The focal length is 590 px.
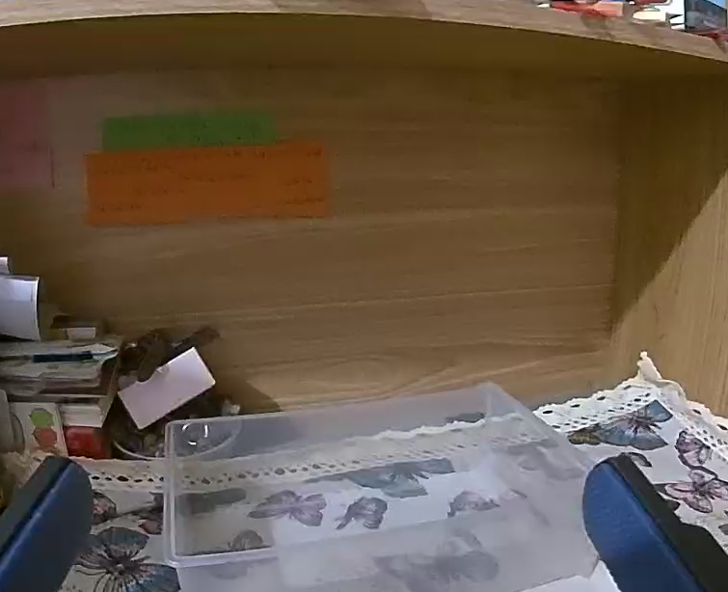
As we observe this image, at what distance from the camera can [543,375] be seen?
2.052 feet

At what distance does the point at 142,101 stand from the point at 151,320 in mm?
187

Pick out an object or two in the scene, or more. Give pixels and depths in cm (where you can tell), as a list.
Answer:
- orange note [202, 180]: 47.7 cm
- clear box [366, 491]
- shelf [241, 26]

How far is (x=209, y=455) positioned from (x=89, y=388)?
103 millimetres

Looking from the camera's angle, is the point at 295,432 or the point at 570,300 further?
the point at 570,300

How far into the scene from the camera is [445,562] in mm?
304

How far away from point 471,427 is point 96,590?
322 millimetres

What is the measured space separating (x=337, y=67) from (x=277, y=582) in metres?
0.400

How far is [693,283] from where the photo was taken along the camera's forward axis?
50.0 cm

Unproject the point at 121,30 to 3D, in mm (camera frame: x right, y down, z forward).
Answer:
(-126, -140, 270)

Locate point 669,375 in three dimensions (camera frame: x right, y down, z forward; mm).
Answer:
(306, 79, 535)

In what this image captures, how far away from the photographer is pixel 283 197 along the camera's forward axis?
0.501 meters

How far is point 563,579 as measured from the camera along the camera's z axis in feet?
1.104

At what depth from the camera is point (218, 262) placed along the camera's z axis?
499 mm

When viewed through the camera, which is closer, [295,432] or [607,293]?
[295,432]

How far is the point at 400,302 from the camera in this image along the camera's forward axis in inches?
21.95

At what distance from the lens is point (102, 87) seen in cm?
43.1

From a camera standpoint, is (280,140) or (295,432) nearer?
(295,432)
